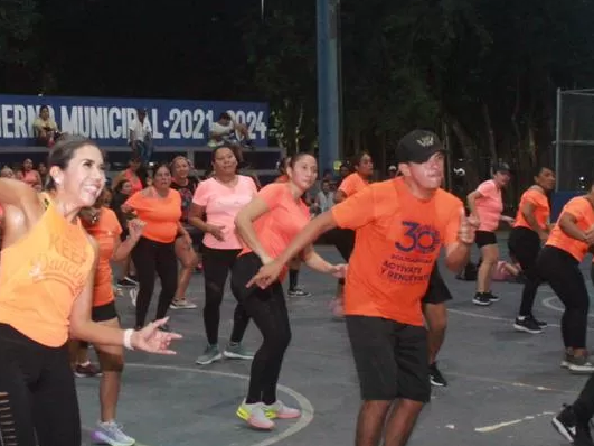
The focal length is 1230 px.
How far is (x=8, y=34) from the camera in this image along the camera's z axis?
3894cm

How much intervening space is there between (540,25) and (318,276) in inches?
681

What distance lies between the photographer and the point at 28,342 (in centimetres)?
489

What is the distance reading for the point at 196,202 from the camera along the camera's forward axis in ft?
37.4

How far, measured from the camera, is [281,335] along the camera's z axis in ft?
29.7

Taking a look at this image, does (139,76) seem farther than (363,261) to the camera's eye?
Yes

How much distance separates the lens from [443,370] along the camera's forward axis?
11.7 meters

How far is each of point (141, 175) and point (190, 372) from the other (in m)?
11.8

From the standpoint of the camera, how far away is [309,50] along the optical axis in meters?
37.3

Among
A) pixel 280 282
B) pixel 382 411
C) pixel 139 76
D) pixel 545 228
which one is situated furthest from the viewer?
pixel 139 76

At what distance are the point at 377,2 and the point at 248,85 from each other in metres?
8.51

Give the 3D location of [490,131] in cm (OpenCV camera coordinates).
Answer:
(609, -287, 4009)

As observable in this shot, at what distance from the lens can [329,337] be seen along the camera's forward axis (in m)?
13.8

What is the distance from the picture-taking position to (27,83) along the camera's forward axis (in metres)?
47.0

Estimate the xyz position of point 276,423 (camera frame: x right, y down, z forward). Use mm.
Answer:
(-151, 1491, 9171)

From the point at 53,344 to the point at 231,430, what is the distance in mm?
4088

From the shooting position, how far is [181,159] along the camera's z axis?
1748 centimetres

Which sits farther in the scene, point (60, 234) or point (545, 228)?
point (545, 228)

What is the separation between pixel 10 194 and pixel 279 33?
110 ft

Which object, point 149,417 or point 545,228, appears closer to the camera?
point 149,417

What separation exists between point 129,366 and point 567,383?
4.02 metres

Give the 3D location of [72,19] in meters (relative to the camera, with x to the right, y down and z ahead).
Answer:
(-8.37, -7.57, 45.61)

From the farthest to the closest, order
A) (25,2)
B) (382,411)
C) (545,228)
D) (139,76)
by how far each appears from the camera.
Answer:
1. (139,76)
2. (25,2)
3. (545,228)
4. (382,411)
